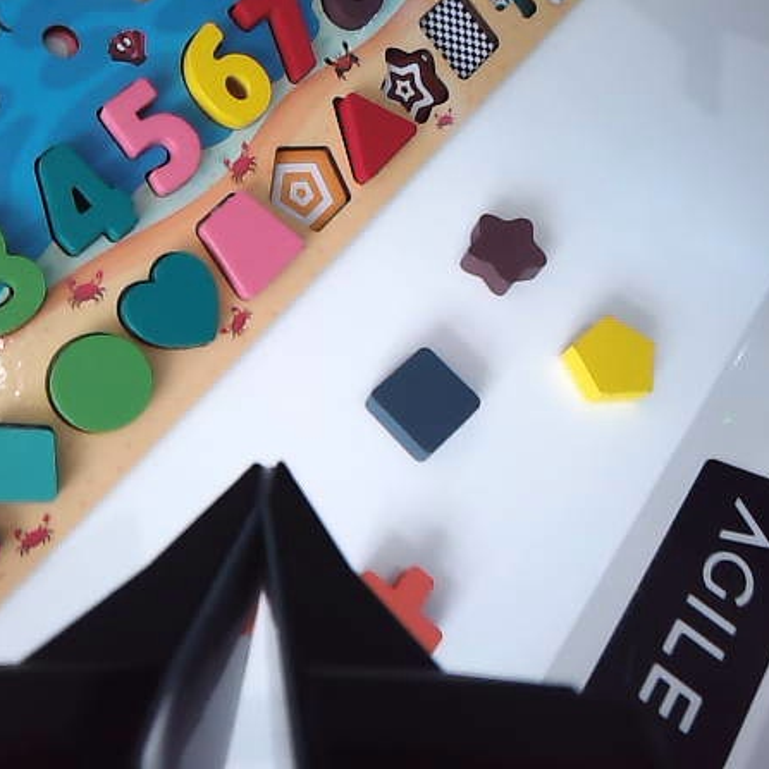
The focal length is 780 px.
**Does the left side of the frame lie nearer to the star cut-out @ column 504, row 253 than the right side does?**
no

**If rows were numbered upward starting from the bottom edge, which of the navy cube @ column 424, row 399 or the star cut-out would be in a lower-numbered row?**
the navy cube

**If the photo were flipped upside down, which of the star cut-out or the navy cube @ column 424, row 399 would end up nearer the top edge?**
the navy cube

**Does the left side of the frame lie nearer to the star cut-out than the right side does?**
no

